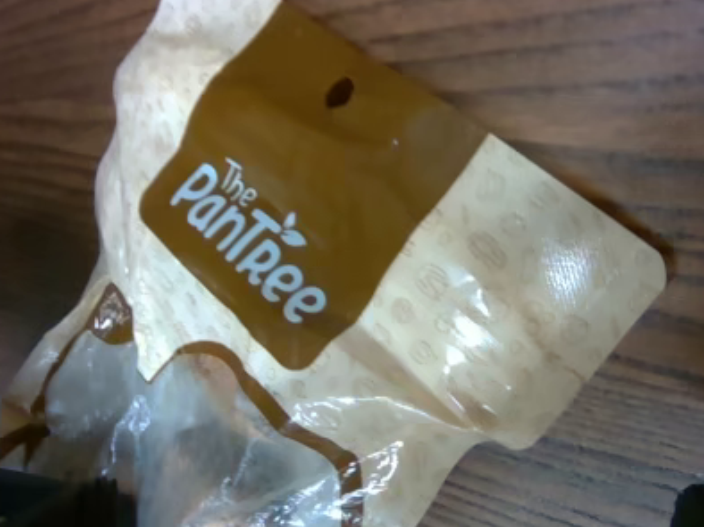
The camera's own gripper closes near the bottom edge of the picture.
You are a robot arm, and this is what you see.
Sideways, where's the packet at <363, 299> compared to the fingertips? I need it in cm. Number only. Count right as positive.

-0.8

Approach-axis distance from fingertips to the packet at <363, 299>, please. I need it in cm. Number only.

5.0

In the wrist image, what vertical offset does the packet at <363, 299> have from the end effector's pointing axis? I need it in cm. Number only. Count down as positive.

-1.6

